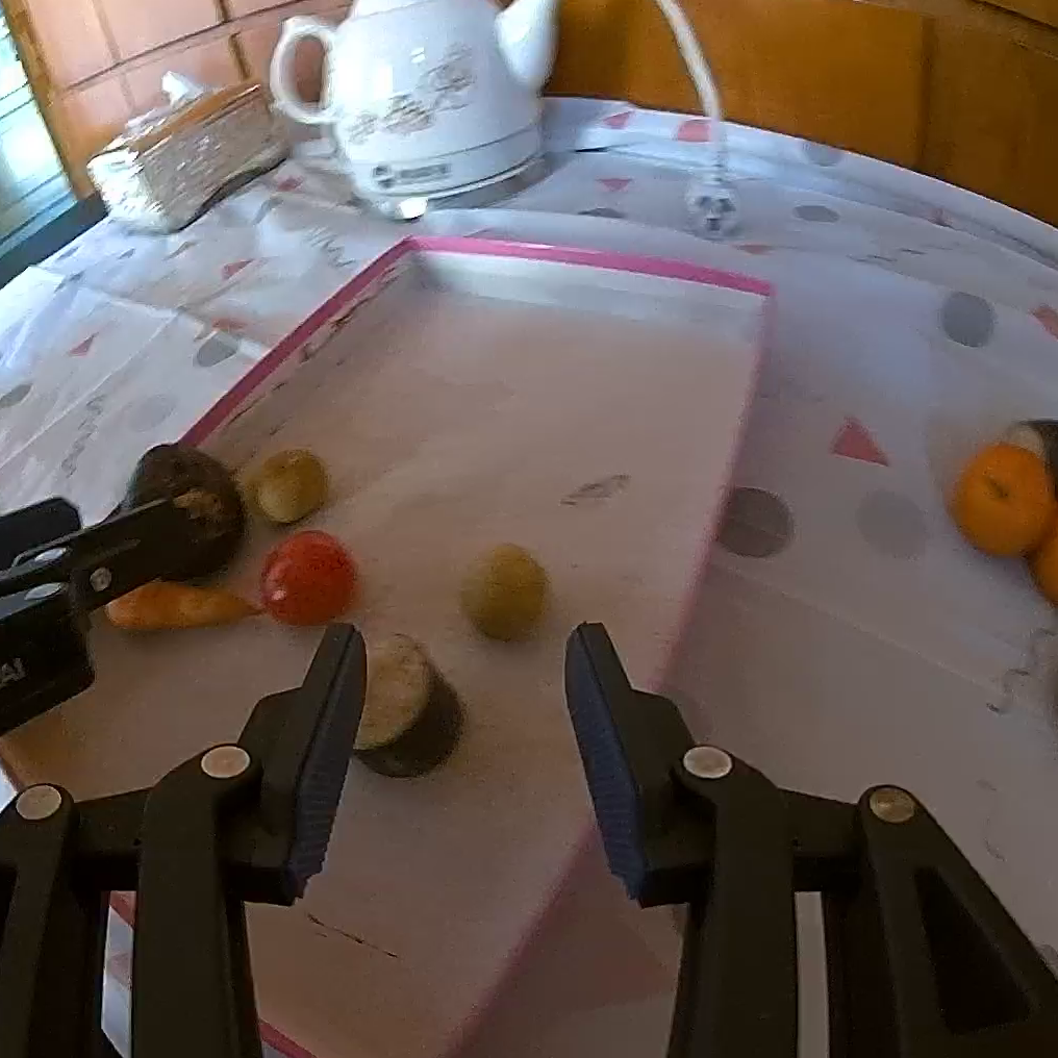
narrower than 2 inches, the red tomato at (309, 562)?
Yep.

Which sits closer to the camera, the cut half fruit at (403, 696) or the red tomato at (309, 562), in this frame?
The cut half fruit.

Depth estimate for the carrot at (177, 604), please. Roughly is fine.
8 inches.

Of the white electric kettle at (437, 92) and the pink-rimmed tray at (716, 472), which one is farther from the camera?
The white electric kettle.

